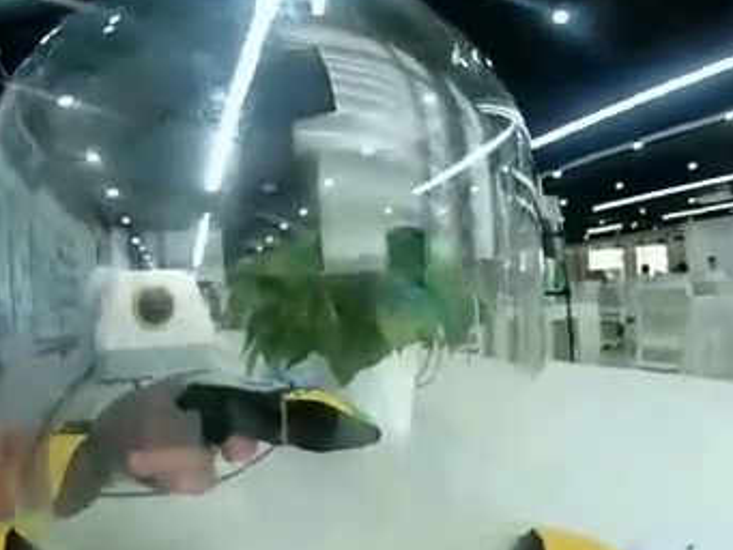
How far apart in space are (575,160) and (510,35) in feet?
6.98

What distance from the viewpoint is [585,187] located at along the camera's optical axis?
492.6cm

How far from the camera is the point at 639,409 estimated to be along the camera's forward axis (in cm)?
59.1

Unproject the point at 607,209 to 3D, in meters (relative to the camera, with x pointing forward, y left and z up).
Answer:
(4.961, -2.948, 0.822)

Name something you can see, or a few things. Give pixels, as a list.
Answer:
- clear dome cover [256, 321]

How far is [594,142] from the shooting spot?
4.12 meters

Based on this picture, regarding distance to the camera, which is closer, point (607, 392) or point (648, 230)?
point (607, 392)

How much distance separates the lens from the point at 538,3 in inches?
96.72

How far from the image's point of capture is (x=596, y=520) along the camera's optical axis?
12.00 inches

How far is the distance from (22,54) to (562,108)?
429.0 cm

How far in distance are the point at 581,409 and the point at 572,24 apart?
2.96 meters

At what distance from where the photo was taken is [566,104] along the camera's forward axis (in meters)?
3.56

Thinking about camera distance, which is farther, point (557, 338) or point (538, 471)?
point (557, 338)

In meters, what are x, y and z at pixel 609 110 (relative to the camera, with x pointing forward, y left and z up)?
(3.508, -2.238, 1.475)

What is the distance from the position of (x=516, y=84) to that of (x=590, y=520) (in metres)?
3.69

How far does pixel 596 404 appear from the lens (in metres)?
0.66

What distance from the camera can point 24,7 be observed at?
6.000ft
